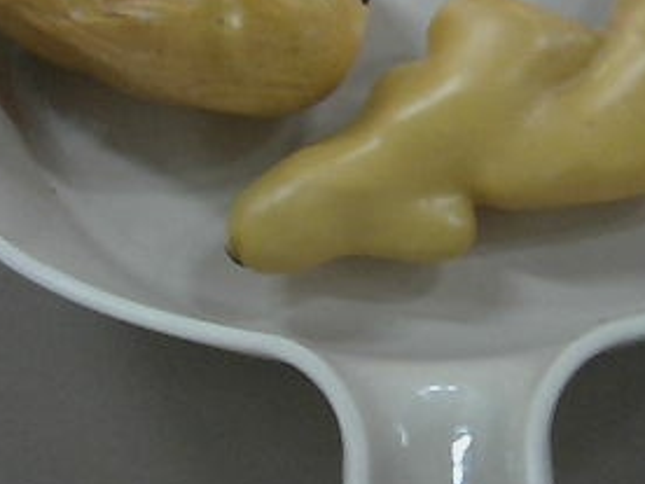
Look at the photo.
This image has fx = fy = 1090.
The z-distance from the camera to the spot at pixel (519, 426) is 17.8 centimetres.
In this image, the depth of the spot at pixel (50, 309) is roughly 25.2 centimetres.
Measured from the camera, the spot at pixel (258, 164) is 24.0 centimetres away.
